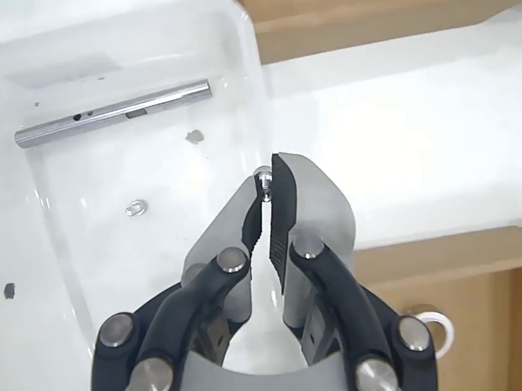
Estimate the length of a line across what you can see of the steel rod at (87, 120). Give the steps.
Physical size ≈ 15.7 cm
Endpoints: (15, 140), (210, 88)
Apparent size = √((210 − 15)² + (140 − 88)²) = 202 px
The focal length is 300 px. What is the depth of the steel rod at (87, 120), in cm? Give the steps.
Distance from the camera = focal length × physical size / apparent size = 300 × 15.7 / 202 = 23.3 cm
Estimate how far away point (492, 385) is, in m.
0.286
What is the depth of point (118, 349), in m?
0.065
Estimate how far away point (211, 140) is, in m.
0.252
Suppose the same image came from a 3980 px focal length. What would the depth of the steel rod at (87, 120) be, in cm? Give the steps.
Distance from the camera = focal length × physical size / apparent size = 3980 × 15.7 / 202 = 309.3 cm
